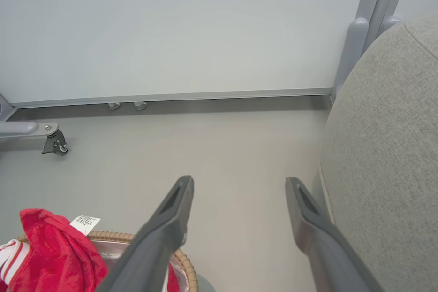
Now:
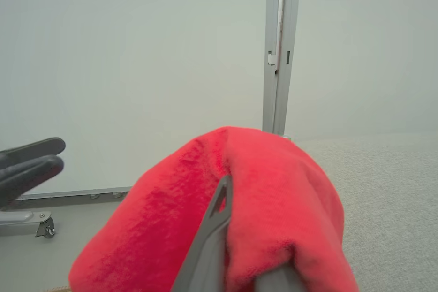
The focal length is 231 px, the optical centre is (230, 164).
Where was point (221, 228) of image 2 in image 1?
moved
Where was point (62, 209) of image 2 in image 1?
[75, 121]
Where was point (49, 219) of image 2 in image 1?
[58, 132]
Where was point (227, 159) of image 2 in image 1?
moved
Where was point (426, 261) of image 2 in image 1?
out of view
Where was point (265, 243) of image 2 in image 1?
moved
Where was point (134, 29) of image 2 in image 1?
out of view
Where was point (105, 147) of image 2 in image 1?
[112, 31]
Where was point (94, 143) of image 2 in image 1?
[96, 25]
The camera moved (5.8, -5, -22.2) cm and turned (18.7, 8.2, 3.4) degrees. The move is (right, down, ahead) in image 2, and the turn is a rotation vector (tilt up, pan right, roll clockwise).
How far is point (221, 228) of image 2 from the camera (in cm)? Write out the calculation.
In image 1: it moved, so can't triangulate
Depth ≈ 7.6 cm
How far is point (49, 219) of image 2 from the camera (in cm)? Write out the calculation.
In image 1: (58, 132)
Lens distortion: small
Without the rotation = (58, 132) rotated by (-18.7, -8.2, -3.4) degrees = (-3, 222)
Parallax in x = -3 - 49 = -52 px
Pixels from centre = -3 - 230 = -233 px
Depth = (focal length × move right - pixels from centre × move ahead) / parallax = (231 × 5.8 - (-233) × (-22.2)) / (-52) = (1339.8 - 5172.6) / (-52) = -3832.8 / (-52) = 73.7 cm
